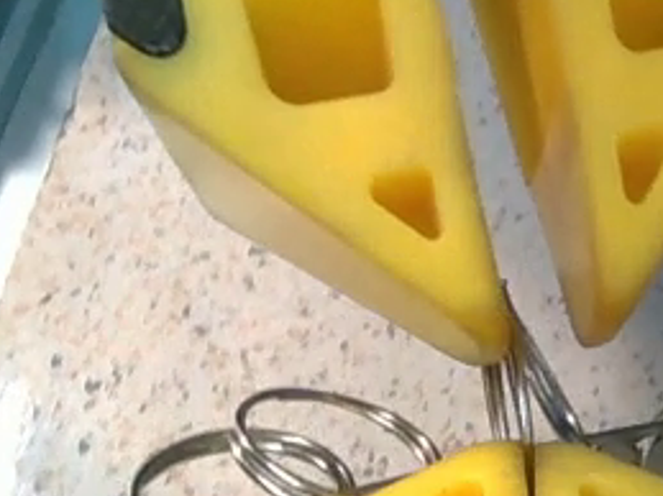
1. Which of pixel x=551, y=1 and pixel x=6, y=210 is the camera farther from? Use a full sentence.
Checking pixel x=551, y=1 against pixel x=6, y=210, the farther from the camera turns out to be pixel x=6, y=210.
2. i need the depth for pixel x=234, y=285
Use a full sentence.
The photo places pixel x=234, y=285 at a depth of 30 cm.
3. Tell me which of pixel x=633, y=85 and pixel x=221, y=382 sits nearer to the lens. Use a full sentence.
Of pixel x=633, y=85 and pixel x=221, y=382, nearest the camera position is pixel x=633, y=85.
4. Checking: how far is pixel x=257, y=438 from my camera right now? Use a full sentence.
The camera is separated from pixel x=257, y=438 by 27 cm.
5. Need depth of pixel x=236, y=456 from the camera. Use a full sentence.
Pixel x=236, y=456 has a depth from the camera of 26 cm.
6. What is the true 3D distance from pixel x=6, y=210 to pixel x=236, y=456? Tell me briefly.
Straight-line distance, pixel x=6, y=210 to pixel x=236, y=456: 12 cm.
